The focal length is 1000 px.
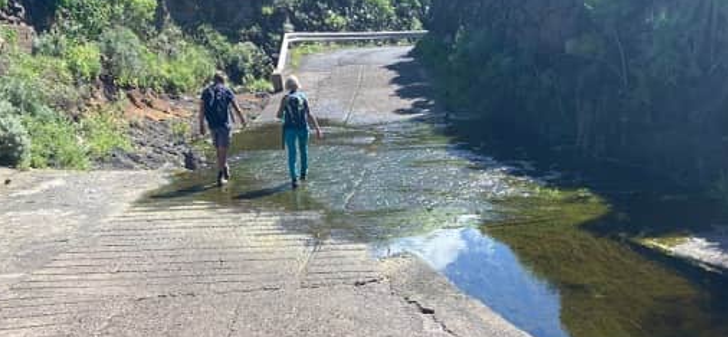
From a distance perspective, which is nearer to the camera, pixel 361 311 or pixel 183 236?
pixel 361 311

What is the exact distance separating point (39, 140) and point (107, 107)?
524 centimetres

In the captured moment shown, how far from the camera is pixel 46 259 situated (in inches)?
360

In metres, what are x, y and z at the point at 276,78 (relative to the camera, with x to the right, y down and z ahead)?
(-2.42, -2.50, 27.86)

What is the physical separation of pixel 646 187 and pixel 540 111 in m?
6.36

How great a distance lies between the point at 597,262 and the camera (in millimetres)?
9971

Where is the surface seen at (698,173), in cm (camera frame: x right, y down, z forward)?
(466, 7, 1402)

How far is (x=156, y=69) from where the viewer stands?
2512 cm

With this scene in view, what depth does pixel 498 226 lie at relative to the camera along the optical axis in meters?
11.2

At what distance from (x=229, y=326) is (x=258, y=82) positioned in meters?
23.8

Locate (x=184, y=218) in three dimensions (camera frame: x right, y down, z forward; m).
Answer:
(-1.94, 0.54, 10.84)

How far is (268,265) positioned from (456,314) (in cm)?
204

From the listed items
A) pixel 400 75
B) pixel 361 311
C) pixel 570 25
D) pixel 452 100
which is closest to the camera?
pixel 361 311

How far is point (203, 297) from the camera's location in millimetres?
7884

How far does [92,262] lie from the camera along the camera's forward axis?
9047 millimetres

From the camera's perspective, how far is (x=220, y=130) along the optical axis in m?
12.8

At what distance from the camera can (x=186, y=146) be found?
18.8 metres

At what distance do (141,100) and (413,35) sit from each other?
17061 mm

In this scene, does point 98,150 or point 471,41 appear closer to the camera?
point 98,150

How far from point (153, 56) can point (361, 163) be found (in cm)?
1286

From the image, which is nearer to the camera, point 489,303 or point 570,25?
point 489,303

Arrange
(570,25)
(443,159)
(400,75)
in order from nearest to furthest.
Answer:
(443,159) → (570,25) → (400,75)

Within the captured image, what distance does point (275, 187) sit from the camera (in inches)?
506
